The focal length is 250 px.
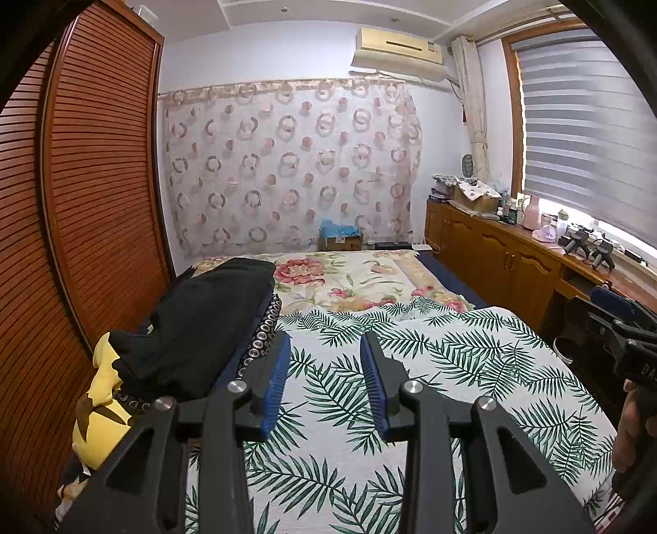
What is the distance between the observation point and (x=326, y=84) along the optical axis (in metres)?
1.688

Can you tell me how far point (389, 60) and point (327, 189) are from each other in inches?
52.02

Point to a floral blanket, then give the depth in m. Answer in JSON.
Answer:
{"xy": [349, 279], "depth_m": 1.266}

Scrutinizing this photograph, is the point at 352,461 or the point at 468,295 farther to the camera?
the point at 468,295

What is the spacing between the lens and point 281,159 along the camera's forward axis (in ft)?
6.283

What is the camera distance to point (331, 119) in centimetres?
183.3

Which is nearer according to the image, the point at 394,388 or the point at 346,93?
the point at 394,388

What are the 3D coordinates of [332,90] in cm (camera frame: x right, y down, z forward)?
(5.0, -153.3, 171.9)

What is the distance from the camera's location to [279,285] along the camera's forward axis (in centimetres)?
120.4

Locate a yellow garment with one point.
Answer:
(102,390)

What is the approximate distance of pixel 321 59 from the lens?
1582mm

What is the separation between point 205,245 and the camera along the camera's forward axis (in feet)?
6.841

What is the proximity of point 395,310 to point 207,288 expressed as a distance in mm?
747

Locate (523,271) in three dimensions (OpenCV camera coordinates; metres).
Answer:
(1.170, -0.010, 1.167)

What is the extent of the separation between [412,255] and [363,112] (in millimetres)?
1307

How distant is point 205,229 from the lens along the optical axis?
2.031 meters

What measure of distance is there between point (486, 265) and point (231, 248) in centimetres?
207.0

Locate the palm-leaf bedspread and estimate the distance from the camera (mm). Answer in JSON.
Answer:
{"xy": [451, 369], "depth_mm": 347}

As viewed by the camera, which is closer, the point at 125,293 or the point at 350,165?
the point at 125,293

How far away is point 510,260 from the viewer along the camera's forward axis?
1.277m

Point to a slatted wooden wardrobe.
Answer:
(102, 185)
